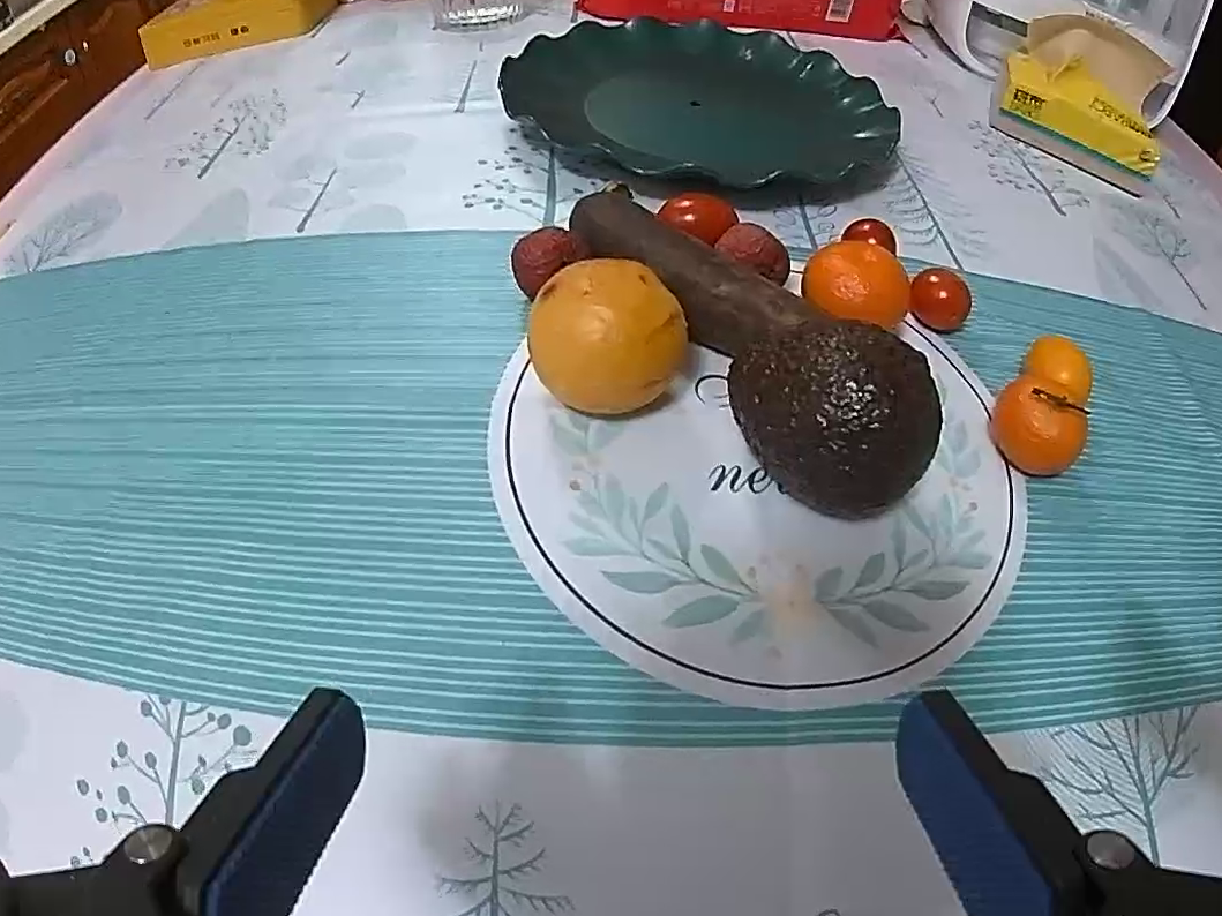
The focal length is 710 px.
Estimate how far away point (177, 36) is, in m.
0.45
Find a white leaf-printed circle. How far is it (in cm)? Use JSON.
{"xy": [649, 523], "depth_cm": 22.9}
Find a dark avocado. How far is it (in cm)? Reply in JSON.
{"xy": [834, 404], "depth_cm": 19.9}
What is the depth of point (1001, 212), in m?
0.36
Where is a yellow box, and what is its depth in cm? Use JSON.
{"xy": [270, 8], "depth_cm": 45.6}
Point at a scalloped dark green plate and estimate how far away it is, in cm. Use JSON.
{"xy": [713, 102], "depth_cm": 38.5}
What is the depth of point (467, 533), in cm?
22.4
